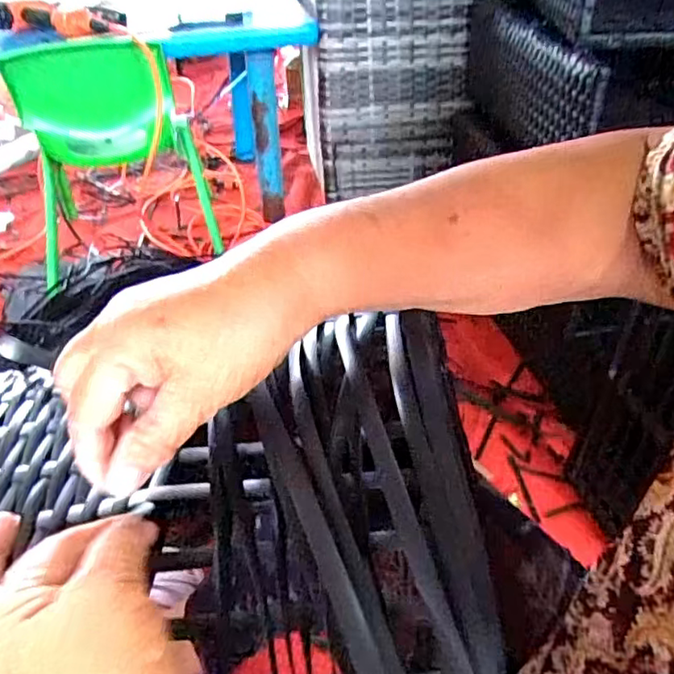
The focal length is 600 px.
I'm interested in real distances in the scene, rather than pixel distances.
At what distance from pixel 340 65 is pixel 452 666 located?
1.129 metres

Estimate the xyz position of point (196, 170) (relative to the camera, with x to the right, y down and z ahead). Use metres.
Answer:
(-0.318, -0.379, 1.330)

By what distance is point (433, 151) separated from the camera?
1282 millimetres

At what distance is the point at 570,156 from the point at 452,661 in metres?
0.240

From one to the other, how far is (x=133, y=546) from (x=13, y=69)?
1.102 meters

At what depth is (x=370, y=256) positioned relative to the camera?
0.861ft

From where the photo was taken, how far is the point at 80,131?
1143 mm

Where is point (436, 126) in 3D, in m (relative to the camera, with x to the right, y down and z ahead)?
(0.208, -0.440, 1.213)

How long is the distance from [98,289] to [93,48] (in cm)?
44.9

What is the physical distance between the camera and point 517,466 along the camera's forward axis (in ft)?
3.084

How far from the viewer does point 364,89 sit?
116.7 cm

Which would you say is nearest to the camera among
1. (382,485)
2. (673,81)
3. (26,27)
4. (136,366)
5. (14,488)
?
(136,366)

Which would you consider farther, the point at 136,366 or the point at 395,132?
the point at 395,132

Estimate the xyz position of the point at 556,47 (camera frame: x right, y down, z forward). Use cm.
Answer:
(30.3, -40.0, 79.1)

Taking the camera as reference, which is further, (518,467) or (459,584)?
(518,467)

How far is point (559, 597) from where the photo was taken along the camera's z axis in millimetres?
426

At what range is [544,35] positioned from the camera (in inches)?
32.41

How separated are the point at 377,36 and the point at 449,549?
3.583 feet

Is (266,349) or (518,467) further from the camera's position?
(518,467)

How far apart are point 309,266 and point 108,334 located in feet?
0.281

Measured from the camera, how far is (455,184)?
287mm

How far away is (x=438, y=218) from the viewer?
0.277 metres

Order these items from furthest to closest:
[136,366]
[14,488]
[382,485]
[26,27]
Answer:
[26,27], [14,488], [382,485], [136,366]
